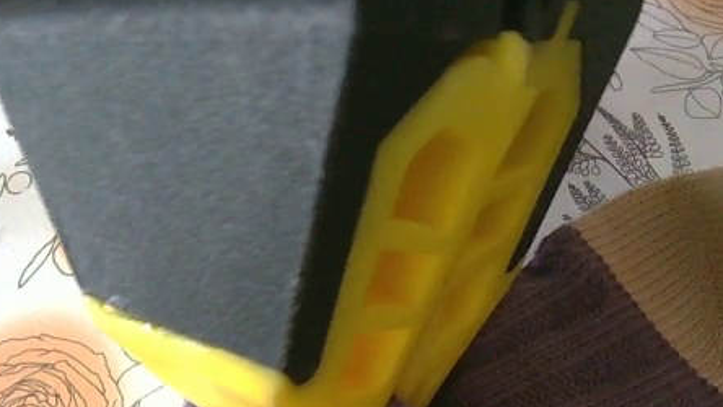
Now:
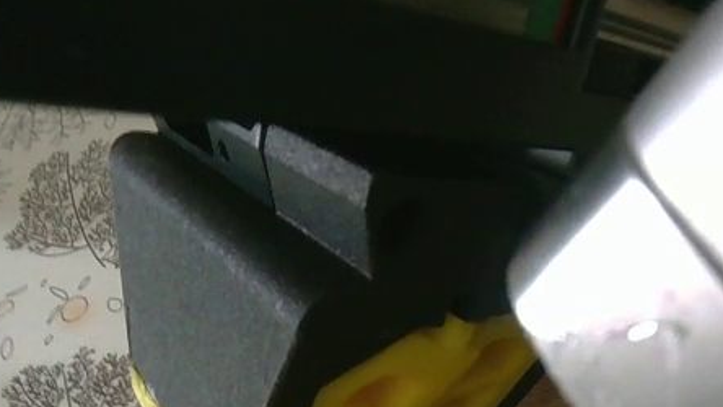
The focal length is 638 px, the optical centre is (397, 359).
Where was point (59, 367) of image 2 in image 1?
out of view
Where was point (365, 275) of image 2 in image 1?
moved
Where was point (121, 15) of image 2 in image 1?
moved
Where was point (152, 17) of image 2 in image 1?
moved
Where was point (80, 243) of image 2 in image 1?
out of view
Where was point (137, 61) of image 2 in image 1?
moved
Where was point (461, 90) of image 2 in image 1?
out of view
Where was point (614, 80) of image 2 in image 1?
out of view
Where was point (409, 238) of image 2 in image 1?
moved
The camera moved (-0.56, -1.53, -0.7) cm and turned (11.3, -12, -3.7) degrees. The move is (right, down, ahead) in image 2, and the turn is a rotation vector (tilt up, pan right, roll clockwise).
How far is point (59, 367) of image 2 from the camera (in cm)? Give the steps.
Match in image 1: out of view, so can't triangulate
Depth by eye ≈ 18.1 cm
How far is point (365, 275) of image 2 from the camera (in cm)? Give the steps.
Match in image 1: it moved, so can't triangulate
Depth by eye ≈ 6.0 cm
